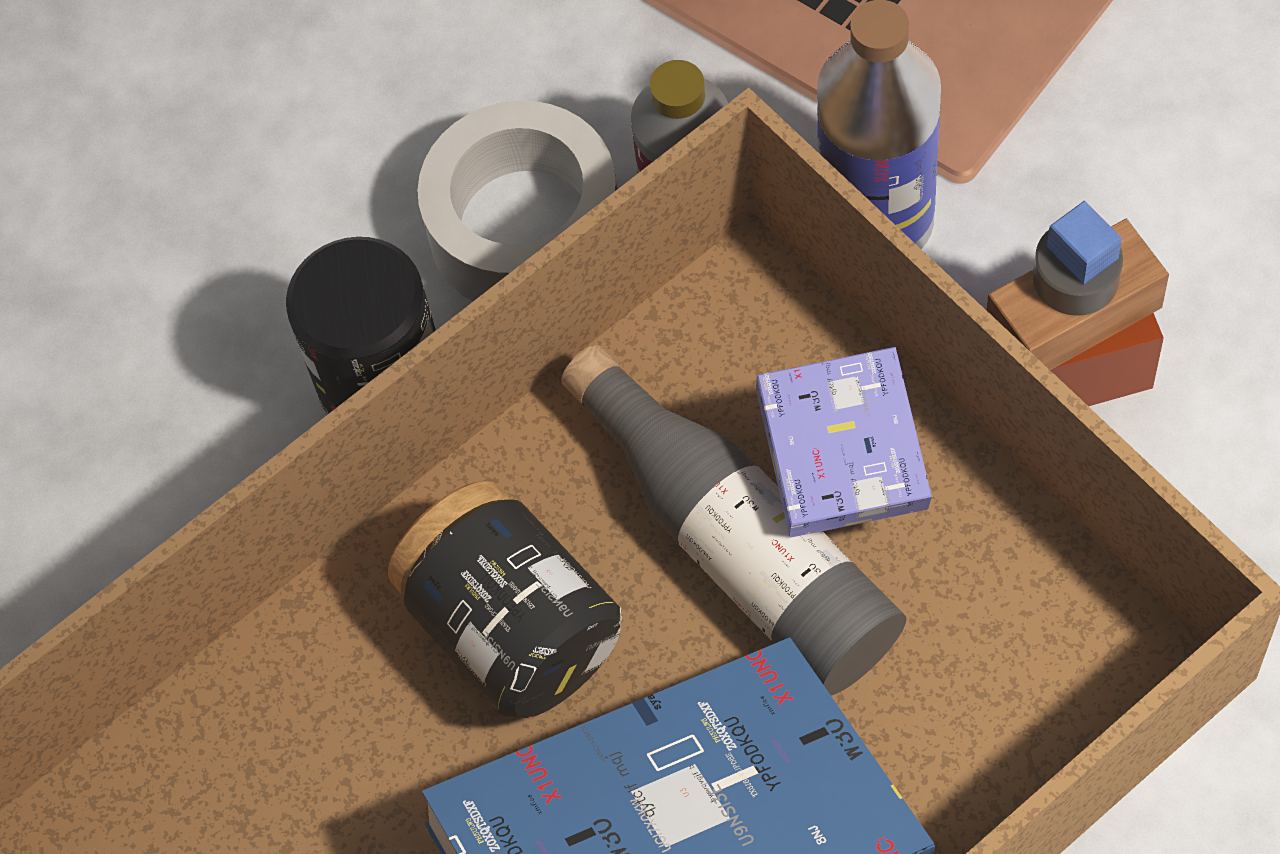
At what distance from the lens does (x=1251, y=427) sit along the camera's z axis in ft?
5.180

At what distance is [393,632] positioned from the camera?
61.32 inches

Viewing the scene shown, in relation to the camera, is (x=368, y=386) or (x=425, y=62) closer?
(x=368, y=386)

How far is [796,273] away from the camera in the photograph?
1636 millimetres

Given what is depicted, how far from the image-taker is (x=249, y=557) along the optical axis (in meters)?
1.520

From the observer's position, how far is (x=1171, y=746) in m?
1.485

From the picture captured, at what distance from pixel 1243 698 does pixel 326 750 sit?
488 mm

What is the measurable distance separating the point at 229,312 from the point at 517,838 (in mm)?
405

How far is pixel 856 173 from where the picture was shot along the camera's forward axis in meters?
1.547

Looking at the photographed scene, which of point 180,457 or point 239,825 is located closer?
point 239,825

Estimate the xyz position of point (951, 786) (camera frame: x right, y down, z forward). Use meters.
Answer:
(0.163, 0.188, 1.499)

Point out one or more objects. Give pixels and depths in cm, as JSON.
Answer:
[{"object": "bottle", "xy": [883, 117], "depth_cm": 150.3}]

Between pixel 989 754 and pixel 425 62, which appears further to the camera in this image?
pixel 425 62

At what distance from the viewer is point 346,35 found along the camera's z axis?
1.731 meters

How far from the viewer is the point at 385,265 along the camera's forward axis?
1534 millimetres

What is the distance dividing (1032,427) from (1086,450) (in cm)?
4.8

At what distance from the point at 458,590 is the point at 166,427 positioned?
0.241m

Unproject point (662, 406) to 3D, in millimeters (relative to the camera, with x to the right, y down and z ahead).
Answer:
(13, -12, 1605)
